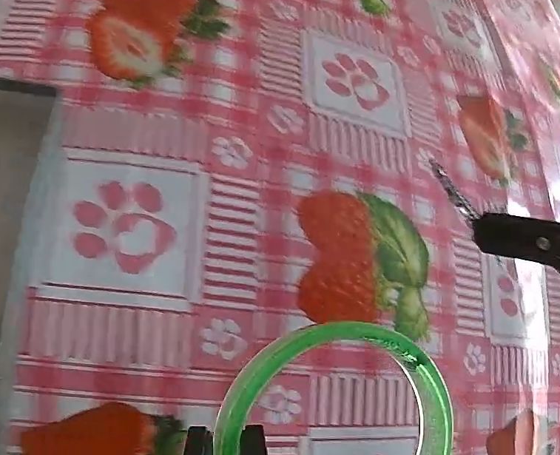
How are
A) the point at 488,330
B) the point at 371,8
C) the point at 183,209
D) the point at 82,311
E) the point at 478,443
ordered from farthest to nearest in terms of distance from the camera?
the point at 371,8 > the point at 488,330 > the point at 478,443 > the point at 183,209 > the point at 82,311

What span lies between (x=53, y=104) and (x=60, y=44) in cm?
6.7

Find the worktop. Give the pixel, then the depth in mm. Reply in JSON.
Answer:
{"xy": [371, 2], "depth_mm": 324}

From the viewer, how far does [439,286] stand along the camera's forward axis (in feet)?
0.82

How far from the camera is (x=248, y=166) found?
0.749ft

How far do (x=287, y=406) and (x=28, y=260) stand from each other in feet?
0.43

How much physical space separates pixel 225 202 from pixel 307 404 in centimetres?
10.2

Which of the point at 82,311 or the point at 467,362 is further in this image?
the point at 467,362

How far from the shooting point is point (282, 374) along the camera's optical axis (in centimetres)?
19.8

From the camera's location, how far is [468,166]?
0.978 ft

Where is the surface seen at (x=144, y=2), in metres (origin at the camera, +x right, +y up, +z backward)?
(-0.075, 0.140, -0.243)

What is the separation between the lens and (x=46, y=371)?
0.16 metres

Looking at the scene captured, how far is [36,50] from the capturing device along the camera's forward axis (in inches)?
8.18

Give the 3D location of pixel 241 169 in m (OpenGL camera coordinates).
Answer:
(-0.019, 0.029, -0.226)

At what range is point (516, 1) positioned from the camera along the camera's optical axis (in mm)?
463

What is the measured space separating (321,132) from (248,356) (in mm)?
131

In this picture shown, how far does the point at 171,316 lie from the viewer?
18.8 cm

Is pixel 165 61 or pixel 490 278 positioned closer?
pixel 165 61

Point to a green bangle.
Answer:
(434, 409)
